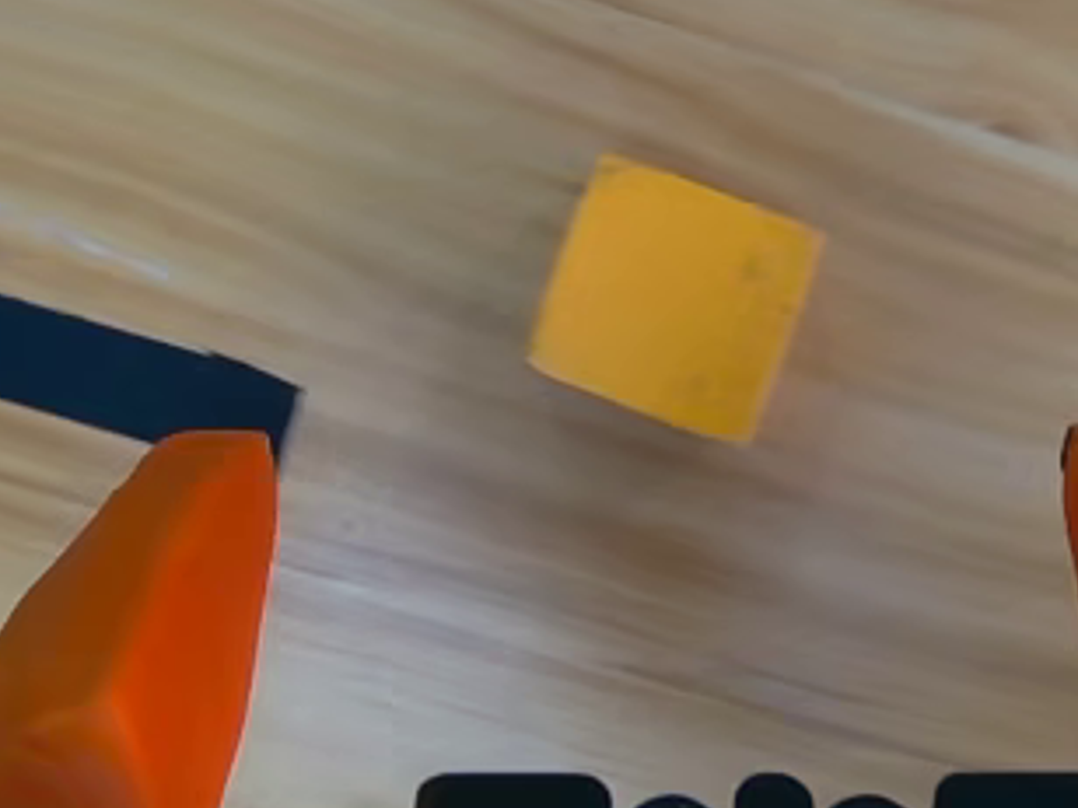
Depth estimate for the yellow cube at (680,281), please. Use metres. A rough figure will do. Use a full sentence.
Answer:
The yellow cube at (680,281) is at a depth of 0.23 m.
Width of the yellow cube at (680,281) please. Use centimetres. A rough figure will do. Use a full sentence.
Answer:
The breadth of the yellow cube at (680,281) is about 4 cm.
